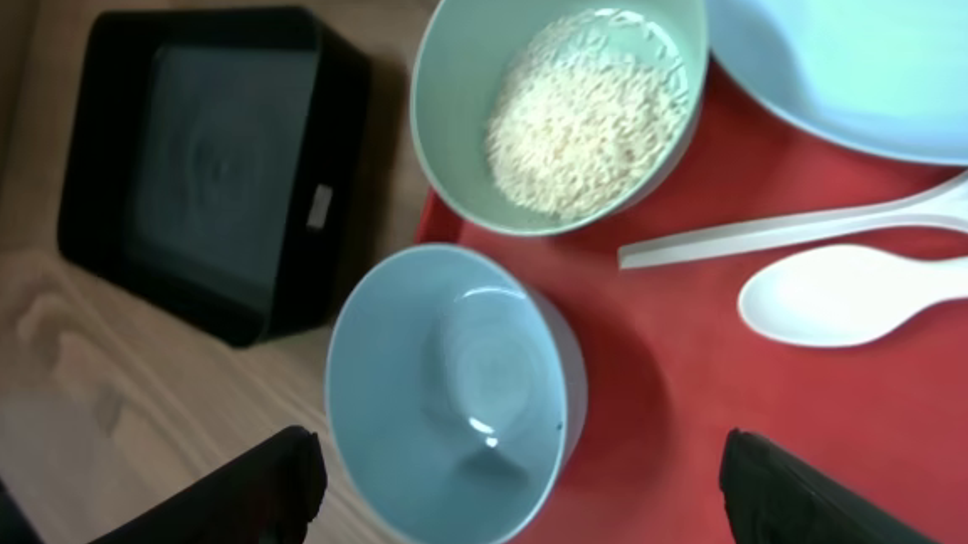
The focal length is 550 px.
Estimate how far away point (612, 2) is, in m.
0.227
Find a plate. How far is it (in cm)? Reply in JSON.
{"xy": [899, 47], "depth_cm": 18.1}
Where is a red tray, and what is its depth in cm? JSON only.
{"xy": [696, 408], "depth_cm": 20.9}
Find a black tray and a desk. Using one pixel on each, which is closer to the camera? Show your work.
Black tray: pixel (210, 155), depth ≈ 38.2 cm
Desk: pixel (74, 408), depth ≈ 46.7 cm
Compare the depths: 38.2 < 46.7
Closer to the camera: black tray
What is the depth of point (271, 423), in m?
0.336
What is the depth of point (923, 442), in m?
0.173
